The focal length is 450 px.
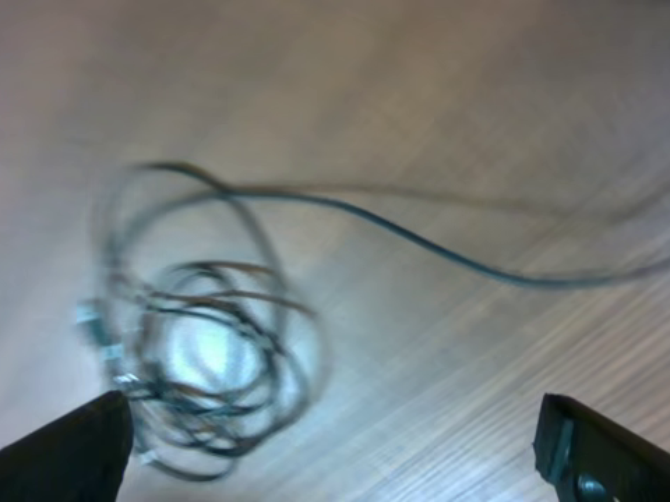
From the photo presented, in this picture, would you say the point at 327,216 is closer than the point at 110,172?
Yes

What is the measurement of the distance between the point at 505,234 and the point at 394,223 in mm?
59

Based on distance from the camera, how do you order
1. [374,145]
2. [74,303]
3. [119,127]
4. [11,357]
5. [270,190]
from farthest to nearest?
[11,357] → [74,303] → [119,127] → [270,190] → [374,145]

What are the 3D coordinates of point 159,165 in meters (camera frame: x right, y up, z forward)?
(-0.113, 0.056, 0.293)

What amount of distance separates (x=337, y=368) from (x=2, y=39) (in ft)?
1.068

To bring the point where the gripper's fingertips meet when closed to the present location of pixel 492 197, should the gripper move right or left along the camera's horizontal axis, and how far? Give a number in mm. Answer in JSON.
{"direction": "right", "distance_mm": 80}

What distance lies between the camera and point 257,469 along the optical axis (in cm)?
31.1

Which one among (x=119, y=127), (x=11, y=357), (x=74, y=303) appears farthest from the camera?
(x=11, y=357)

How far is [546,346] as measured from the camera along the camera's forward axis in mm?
236

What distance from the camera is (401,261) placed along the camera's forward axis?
253 mm

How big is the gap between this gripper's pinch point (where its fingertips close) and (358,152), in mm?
180

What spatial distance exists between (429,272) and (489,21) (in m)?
0.130

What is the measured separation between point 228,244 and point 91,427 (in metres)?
0.212

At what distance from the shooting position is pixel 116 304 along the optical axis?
1.069ft

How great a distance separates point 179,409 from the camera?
0.324 meters

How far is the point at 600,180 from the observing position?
0.215 m

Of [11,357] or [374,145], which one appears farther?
[11,357]

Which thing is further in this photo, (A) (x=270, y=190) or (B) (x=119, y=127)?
(B) (x=119, y=127)

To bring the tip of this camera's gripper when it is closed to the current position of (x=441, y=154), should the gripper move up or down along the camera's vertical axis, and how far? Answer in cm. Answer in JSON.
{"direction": "up", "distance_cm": 8.5}

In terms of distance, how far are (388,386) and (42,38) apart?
0.324 meters

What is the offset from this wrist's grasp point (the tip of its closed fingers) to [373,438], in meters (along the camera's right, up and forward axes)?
(0.023, -0.081, 0.183)

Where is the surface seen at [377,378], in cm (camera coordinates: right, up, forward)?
(2.6, -7.6, 27.0)

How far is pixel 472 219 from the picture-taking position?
237 mm

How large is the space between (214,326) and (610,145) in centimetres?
25.0

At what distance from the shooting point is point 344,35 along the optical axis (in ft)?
0.793

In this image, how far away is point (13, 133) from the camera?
329mm

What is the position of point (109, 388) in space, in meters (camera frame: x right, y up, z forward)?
(-0.170, -0.104, 0.343)
